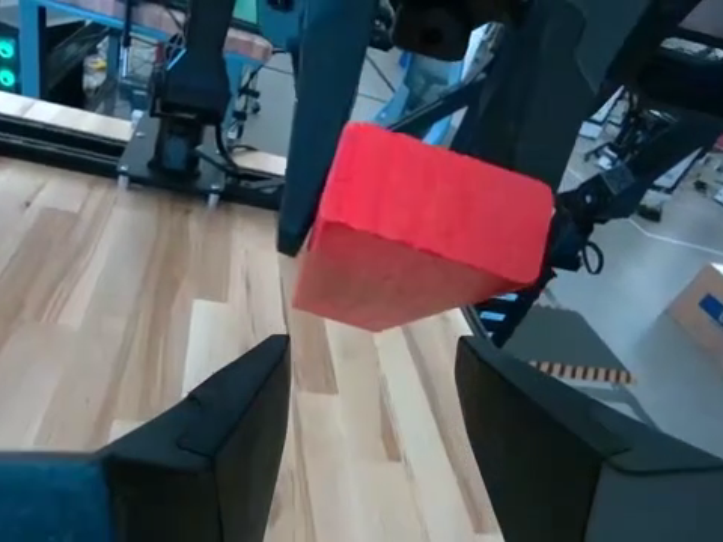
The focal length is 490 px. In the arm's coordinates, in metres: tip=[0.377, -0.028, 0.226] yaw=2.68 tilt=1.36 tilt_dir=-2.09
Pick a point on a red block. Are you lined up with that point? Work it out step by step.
Red block: at (427, 243)
Going straight down, the gripper lands at: (383, 360)
Gap right in the image ~ -0.011 m (as if seen from straight overhead; perspective puts the point's pixel right of the landing spot)
Gap up in the image ~ -0.027 m (as if seen from straight overhead; perspective puts the point's pixel above the landing spot)
Image right, in the arm's axes = (cos(yaw), sin(yaw)) = (cos(2.68), sin(2.68)) = (-0.895, 0.445)
Image up, in the arm's axes = (-sin(yaw), cos(yaw)) = (-0.445, -0.895)
Move = gap right * image right + gap up * image up = -0.011 * (-0.895, 0.445) + (-0.027) * (-0.445, -0.895) = (0.022, 0.019) m
Goal = tip + move = (0.377, -0.028) + (0.022, 0.019) = (0.399, -0.009) m
Distance to move = sqrt(0.022**2 + 0.019**2) = 0.029 m
Lined up (within 0.02 m)? 0.029 >= 0.02, so no
